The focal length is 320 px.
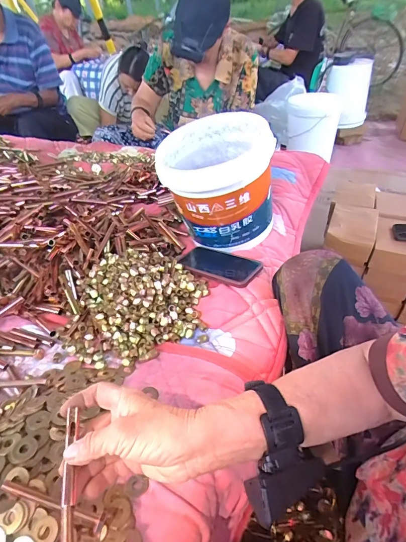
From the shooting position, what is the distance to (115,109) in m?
2.126

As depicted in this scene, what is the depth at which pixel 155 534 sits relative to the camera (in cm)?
30.7

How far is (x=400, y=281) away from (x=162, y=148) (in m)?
0.840

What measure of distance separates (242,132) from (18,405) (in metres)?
0.611

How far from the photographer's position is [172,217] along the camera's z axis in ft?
2.476

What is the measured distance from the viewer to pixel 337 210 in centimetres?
105.8

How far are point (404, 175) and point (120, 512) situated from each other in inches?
96.13

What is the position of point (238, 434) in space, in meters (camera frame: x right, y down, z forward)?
(0.031, 0.142, 0.278)

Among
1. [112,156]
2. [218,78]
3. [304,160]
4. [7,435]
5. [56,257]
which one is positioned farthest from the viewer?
[218,78]

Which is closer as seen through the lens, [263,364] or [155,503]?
[155,503]

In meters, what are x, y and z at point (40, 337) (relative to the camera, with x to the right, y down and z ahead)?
(-0.261, 0.107, 0.516)

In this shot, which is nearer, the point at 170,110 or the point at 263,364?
the point at 263,364

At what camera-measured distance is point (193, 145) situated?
69.8cm

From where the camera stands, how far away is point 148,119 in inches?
46.17

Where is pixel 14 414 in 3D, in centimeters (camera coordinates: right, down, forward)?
(-23.3, 17.7, 39.7)

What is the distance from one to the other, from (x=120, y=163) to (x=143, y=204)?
12.82 inches

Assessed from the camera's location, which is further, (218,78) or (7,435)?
(218,78)

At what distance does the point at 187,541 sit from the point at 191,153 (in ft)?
2.149

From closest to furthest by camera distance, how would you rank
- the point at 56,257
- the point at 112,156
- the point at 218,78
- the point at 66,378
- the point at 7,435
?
1. the point at 7,435
2. the point at 66,378
3. the point at 56,257
4. the point at 112,156
5. the point at 218,78

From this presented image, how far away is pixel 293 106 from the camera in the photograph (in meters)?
2.382

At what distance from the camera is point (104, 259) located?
578 mm

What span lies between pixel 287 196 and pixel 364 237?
311mm

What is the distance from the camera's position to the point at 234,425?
0.279 meters
